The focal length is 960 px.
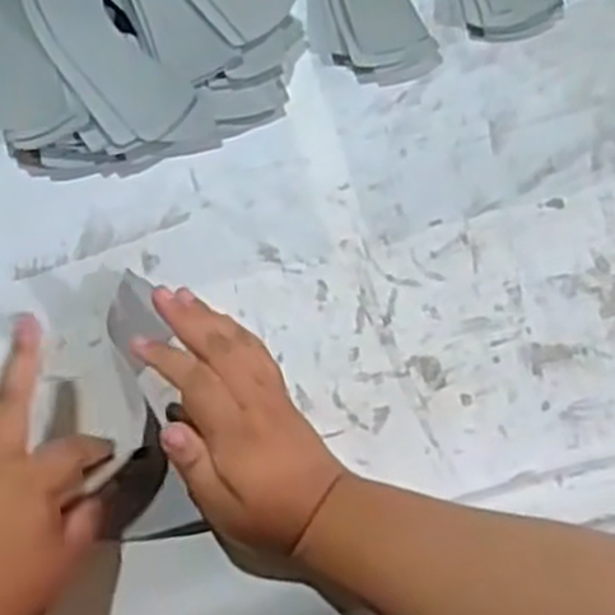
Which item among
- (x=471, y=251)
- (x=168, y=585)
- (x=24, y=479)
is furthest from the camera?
(x=471, y=251)

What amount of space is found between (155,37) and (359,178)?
0.169 m

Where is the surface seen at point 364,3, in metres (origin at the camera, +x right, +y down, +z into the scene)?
(0.041, -0.219, 0.673)

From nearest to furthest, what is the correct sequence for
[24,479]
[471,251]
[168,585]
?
1. [24,479]
2. [168,585]
3. [471,251]

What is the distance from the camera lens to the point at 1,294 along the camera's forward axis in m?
0.614

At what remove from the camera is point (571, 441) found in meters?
0.629

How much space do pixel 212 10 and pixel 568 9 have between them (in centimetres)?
26.4

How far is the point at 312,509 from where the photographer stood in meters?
0.533

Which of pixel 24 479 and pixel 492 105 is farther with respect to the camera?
pixel 492 105

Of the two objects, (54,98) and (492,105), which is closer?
(54,98)

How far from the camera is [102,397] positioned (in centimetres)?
59.8

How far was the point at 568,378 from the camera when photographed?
64.1cm

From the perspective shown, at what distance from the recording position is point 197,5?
637mm

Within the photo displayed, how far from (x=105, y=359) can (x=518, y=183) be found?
305 mm

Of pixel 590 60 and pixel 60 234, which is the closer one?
pixel 60 234

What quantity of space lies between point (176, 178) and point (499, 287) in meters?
0.229

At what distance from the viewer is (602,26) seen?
70.0 cm

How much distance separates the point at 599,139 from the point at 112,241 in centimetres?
34.7

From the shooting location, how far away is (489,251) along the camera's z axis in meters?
0.655

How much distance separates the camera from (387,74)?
2.202ft

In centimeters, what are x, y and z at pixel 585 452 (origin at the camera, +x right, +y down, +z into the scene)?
(17.3, 8.9, 62.7)

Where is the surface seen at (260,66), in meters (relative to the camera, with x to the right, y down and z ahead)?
(-0.032, -0.166, 0.647)

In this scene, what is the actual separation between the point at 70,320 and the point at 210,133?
0.157 m
